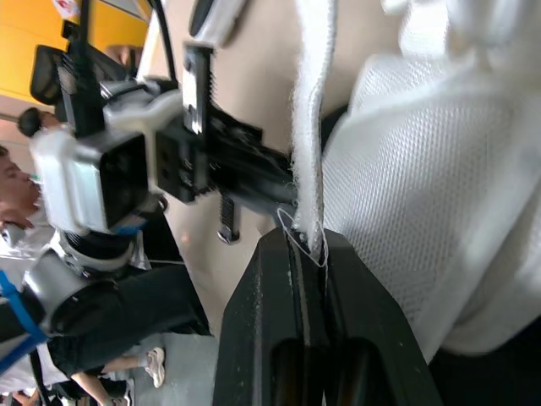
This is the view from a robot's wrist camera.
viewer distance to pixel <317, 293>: 6.5 centimeters
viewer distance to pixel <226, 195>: 18.7 centimeters
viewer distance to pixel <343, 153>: 13.8 centimeters
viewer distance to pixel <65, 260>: 27.3 centimeters
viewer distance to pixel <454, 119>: 9.5 centimeters
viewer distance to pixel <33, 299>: 27.6 centimeters
